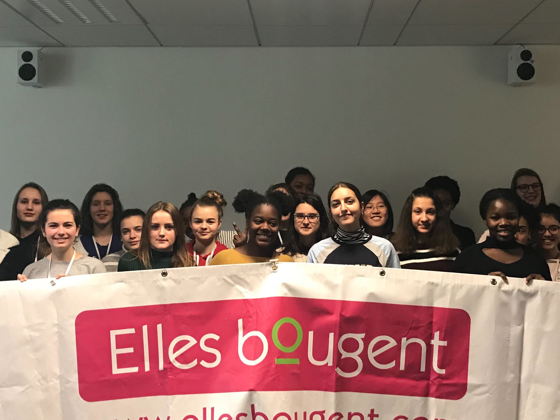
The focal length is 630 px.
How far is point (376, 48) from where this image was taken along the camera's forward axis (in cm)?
557

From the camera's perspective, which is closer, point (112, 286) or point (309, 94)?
point (112, 286)

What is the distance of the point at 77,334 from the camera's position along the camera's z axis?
2284 mm

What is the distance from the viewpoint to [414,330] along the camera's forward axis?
7.45 feet

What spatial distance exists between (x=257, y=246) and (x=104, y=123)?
9.89 ft

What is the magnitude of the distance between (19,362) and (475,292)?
1.66 meters

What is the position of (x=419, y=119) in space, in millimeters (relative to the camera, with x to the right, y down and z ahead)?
(1250, -810, 5594)

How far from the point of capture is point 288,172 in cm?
526

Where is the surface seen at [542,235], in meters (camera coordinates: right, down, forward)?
(1.58, 0.15, 3.80)

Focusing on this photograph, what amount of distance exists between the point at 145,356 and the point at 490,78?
4391mm

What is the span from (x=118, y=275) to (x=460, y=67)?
4211 millimetres

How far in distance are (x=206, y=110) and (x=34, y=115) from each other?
1548 mm

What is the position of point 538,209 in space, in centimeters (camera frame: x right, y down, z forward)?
(167, 0, 406)

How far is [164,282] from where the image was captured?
7.59 ft

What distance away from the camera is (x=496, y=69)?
5560mm

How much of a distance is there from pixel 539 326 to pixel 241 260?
1.43 meters

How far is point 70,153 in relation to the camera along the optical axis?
18.5 ft

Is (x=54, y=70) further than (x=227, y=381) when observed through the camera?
Yes

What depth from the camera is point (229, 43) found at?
216 inches

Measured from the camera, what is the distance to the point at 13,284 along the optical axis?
2318 millimetres

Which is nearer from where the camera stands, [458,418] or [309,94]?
[458,418]
